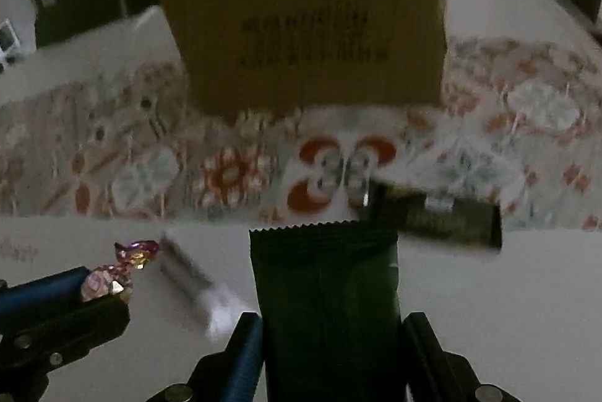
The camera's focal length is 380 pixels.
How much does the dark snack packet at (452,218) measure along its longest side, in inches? approximately 3.4 inches
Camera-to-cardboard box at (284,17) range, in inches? approximately 10.3 inches
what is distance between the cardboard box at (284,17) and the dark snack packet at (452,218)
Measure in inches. approximately 7.6 inches
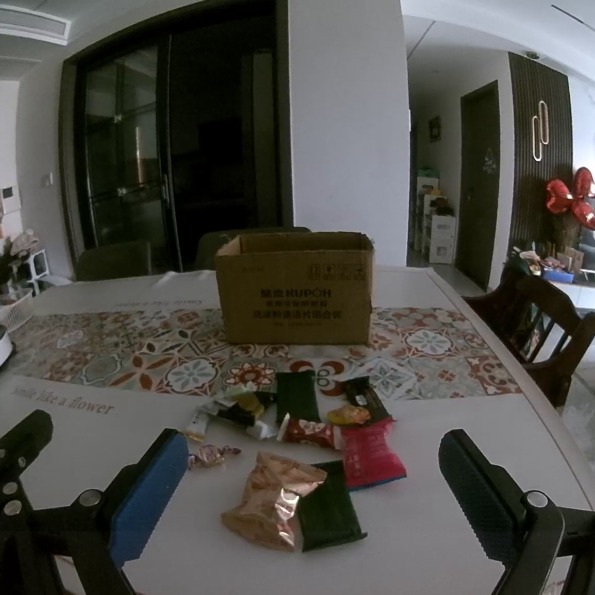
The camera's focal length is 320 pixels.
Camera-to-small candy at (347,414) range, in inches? approximately 13.0 inches
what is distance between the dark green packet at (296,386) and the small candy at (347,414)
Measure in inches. approximately 3.3 inches
